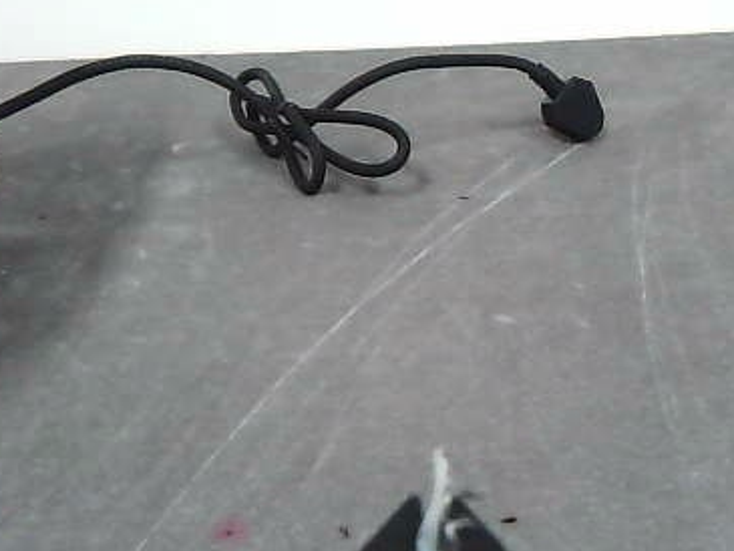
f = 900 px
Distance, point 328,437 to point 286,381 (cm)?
approximately 3.9 cm
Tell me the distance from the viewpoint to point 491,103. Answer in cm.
approximately 60.5 cm
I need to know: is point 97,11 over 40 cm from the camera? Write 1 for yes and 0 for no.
1
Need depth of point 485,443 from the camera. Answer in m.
approximately 0.311 m
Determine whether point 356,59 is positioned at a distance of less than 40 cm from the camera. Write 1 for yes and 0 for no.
0
